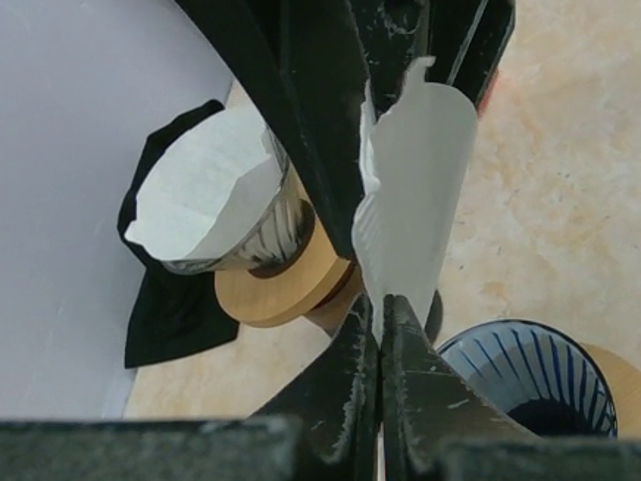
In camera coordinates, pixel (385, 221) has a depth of 0.14 m.
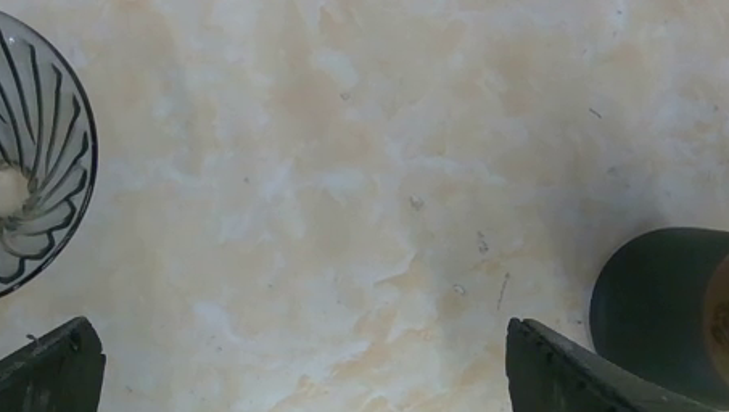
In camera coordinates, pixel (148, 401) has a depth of 0.31 m.
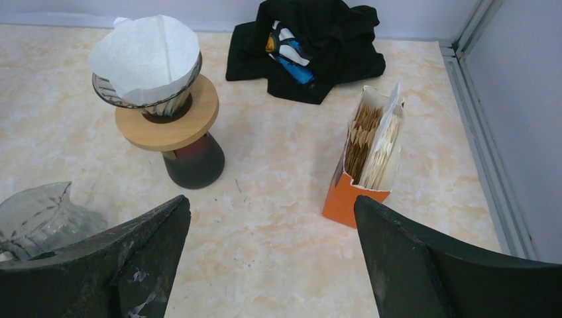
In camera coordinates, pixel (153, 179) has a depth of 0.45 m.
